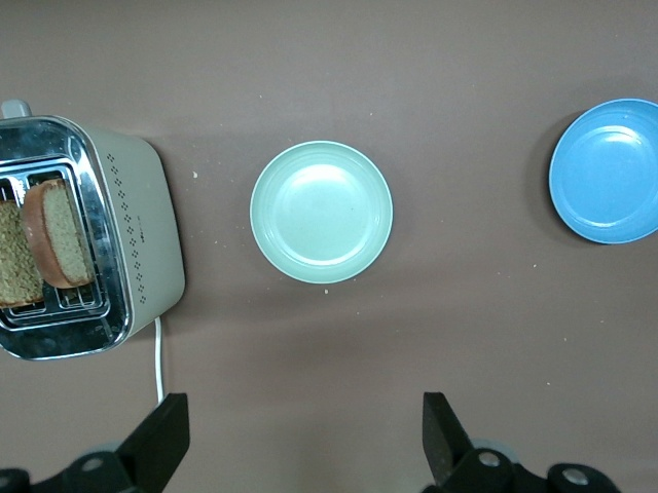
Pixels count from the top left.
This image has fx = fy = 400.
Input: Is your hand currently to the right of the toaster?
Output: Yes.
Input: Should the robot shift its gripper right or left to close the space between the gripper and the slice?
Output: Left.
